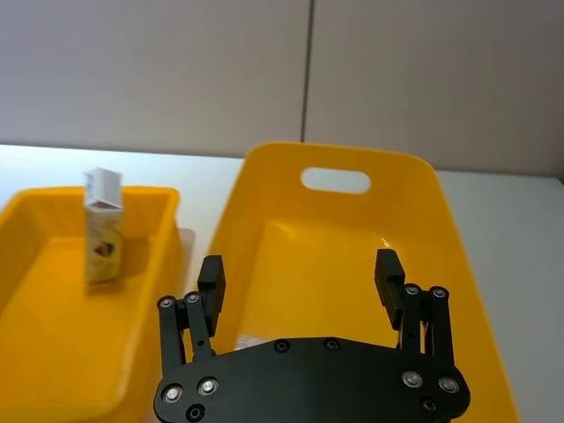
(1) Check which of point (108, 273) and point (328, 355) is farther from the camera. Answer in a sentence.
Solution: I think point (108, 273).
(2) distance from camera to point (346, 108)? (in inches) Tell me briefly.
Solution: Maybe 20.7 inches.
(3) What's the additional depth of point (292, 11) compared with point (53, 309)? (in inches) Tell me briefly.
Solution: Around 3.1 inches, I think.
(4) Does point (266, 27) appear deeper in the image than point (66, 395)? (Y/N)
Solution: Y.
